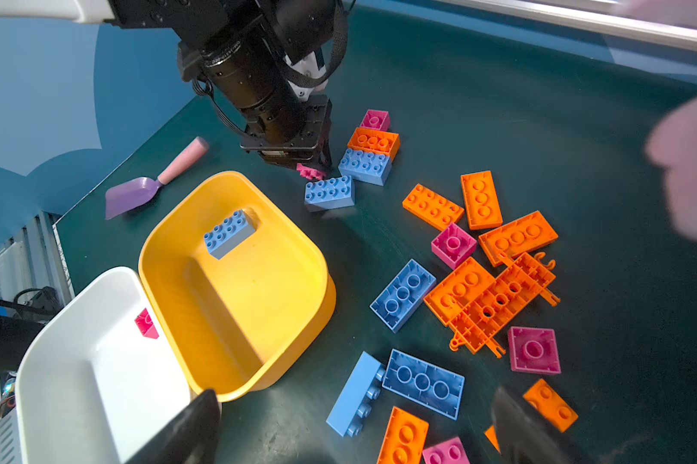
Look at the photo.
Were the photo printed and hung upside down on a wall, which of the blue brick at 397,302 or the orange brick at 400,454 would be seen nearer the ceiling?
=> The orange brick.
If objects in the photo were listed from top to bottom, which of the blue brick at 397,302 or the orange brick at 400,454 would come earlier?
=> The blue brick.
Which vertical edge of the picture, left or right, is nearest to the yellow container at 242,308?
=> Left.
